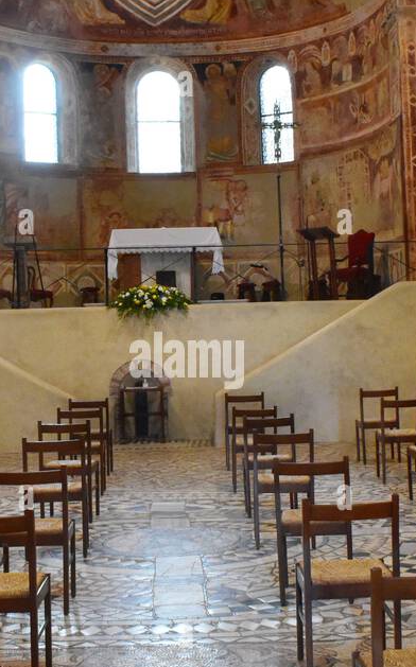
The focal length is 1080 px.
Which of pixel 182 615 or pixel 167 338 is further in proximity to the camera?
pixel 167 338

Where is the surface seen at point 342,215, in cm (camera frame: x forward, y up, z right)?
(2536, 271, 311)

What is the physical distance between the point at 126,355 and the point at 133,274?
8298 millimetres

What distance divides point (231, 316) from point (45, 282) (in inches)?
361

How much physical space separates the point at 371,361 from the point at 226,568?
9396 mm

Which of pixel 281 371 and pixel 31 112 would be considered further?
pixel 31 112

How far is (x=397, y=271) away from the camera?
73.2ft

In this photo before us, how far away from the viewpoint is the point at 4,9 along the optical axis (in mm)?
26026

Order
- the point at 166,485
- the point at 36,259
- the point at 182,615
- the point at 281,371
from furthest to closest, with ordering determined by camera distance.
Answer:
the point at 36,259
the point at 281,371
the point at 166,485
the point at 182,615

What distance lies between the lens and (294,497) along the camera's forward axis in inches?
349

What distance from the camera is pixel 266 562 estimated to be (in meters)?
9.01

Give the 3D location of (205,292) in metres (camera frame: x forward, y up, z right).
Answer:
(26.30, 0.99, -0.07)

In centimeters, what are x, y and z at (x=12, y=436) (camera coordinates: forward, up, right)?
(1687, -163, -309)

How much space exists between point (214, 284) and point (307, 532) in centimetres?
2077

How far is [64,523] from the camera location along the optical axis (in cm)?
751

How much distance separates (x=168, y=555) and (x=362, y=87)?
17.5 m

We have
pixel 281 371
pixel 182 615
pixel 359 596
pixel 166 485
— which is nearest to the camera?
pixel 359 596

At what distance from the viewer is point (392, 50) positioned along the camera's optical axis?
22.5 meters

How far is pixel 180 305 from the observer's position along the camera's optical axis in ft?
60.3

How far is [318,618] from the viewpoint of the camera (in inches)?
287

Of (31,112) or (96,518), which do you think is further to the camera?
(31,112)

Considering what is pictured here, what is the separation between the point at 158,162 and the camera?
28481 millimetres

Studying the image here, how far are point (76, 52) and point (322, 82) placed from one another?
6.24 metres
